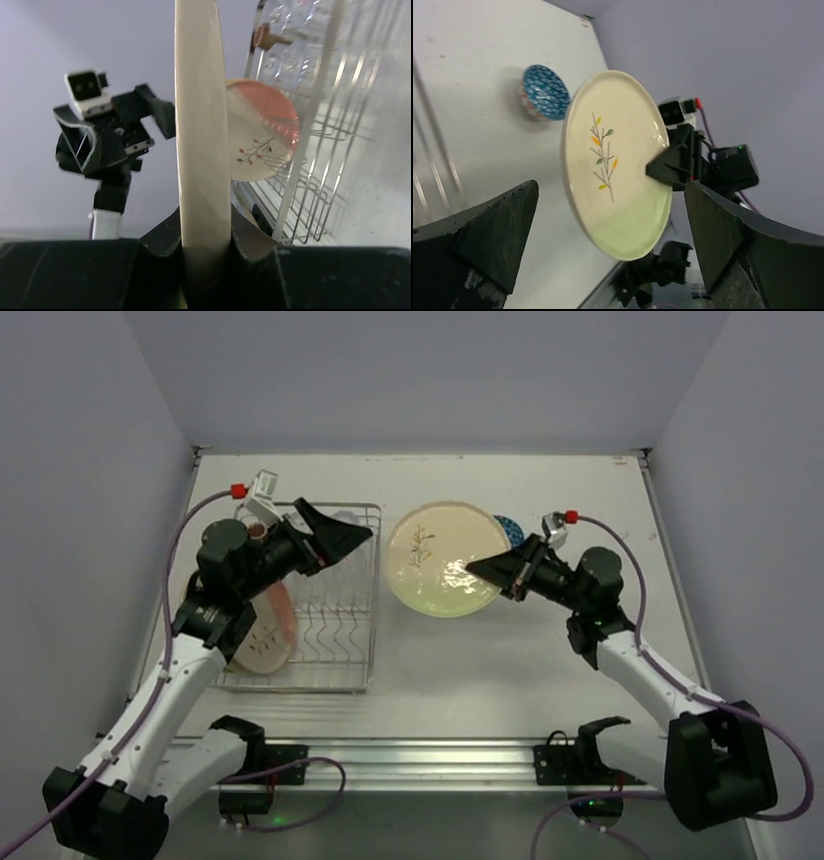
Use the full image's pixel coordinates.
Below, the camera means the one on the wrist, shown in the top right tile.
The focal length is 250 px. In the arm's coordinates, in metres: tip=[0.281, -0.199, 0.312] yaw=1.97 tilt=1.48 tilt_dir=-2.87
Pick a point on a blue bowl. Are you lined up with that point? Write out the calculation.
Blue bowl: at (545, 92)
Spot straight below the gripper: (416, 259)
Error right in the image ≈ 0.096 m
Error up in the image ≈ 0.346 m
Image right, in the arm's axes = (cos(yaw), sin(yaw)) = (cos(1.97), sin(1.97)) = (-0.389, 0.921)
Image up, in the arm's axes = (-sin(yaw), cos(yaw)) = (-0.921, -0.389)
Move = error right * image right + error up * image up = 0.096 * (-0.389, 0.921) + 0.346 * (-0.921, -0.389) = (-0.356, -0.046) m
New position = tip + move = (0.281, -0.199) + (-0.356, -0.046) = (-0.075, -0.245) m
Length of the move = sqrt((-0.356)^2 + (-0.046)^2) = 0.359 m
Lined up (within 0.02 m)? 0.359 >= 0.02, so no
